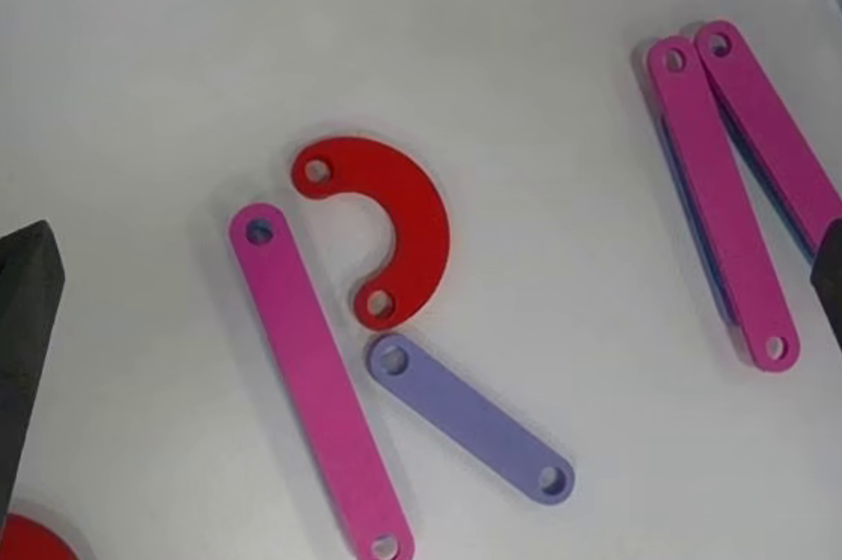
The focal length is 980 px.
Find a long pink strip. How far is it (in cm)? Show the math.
Pixel: (690, 115)
Edge pixels: (664, 39), (778, 371)
Span in the image = sqrt((778 - 664)**2 + (371 - 39)**2) = 351 px
True span ~ 12.9 cm
Depth = focal length * true span / span in the image = 980 * 12.9 / 351 = 36.0 cm
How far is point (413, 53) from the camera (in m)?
0.349
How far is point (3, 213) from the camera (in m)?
0.318
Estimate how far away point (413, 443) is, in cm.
34.0
